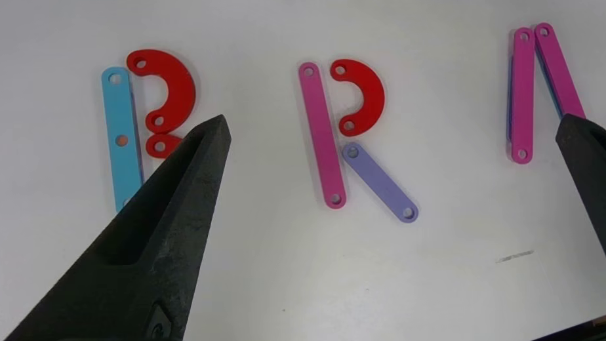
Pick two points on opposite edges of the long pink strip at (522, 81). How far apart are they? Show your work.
Actual span ≈ 13.1 cm
Edge pixels: (521, 163), (523, 27)
Span in the image = √((523 - 521)² + (163 - 27)²) = 136 px
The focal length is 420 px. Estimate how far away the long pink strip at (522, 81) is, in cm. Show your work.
Depth = focal length · actual span / span in the image = 420 · 13.1 / 136 = 40.5 cm
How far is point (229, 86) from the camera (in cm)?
36.3
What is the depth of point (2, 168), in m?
0.327
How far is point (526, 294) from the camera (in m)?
0.376
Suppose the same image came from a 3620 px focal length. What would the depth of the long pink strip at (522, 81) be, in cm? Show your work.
Depth = focal length · actual span / span in the image = 3620 · 13.1 / 136 = 348.7 cm
